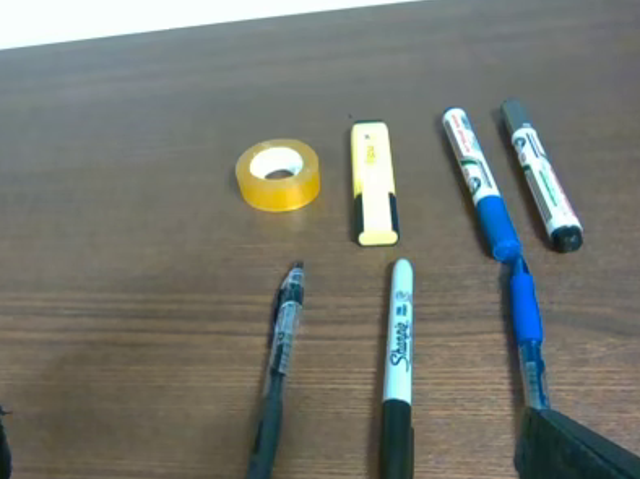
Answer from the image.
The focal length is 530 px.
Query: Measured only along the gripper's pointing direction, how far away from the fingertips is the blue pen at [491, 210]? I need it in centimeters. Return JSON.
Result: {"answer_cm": 20.6}
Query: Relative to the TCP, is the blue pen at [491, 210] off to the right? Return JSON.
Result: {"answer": true}
